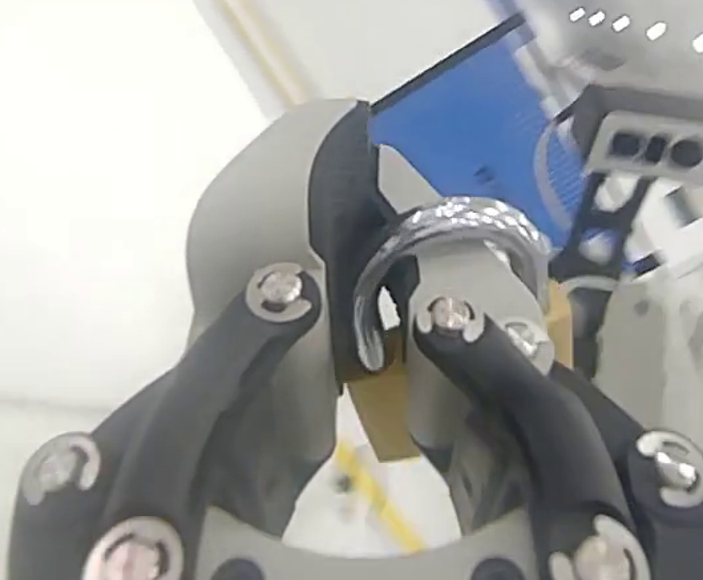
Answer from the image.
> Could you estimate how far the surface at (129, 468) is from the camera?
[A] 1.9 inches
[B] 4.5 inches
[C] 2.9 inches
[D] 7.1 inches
[C]
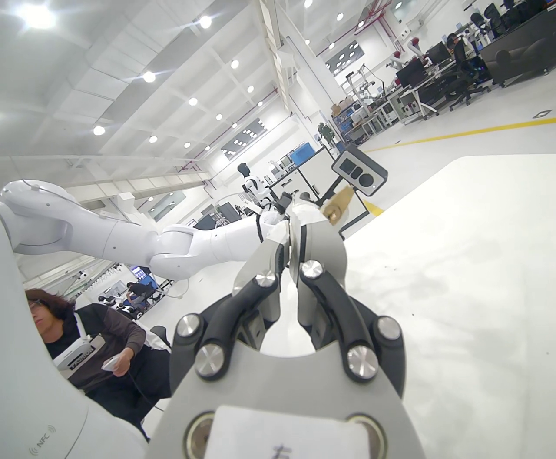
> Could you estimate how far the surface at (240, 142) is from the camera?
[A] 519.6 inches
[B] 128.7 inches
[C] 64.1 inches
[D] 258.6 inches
[D]
